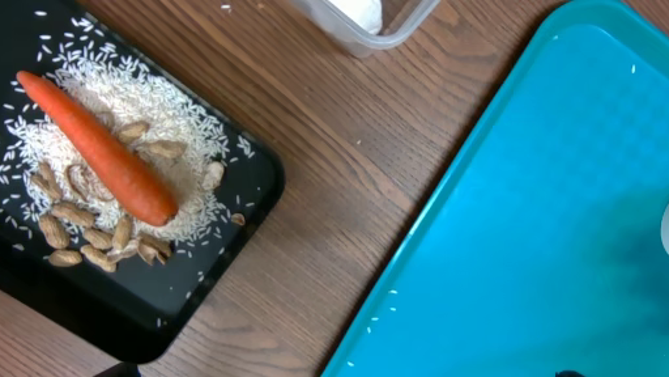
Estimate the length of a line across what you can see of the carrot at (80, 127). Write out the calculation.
Physical size ≈ 13.5 cm
Endpoints: (28, 72), (168, 221)
Size in pixels = sqrt((168 - 28)^2 + (221 - 72)^2) = 204 px
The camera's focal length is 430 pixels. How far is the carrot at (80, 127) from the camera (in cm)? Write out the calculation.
Distance from the camera = focal length * physical size / size in pixels = 430 * 13.5 / 204 = 28.5 cm
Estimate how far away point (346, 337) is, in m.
0.34
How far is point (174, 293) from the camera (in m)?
0.33
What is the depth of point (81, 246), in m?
0.31
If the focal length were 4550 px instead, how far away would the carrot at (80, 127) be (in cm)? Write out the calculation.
Distance from the camera = focal length * physical size / size in pixels = 4550 * 13.5 / 204 = 301.1 cm
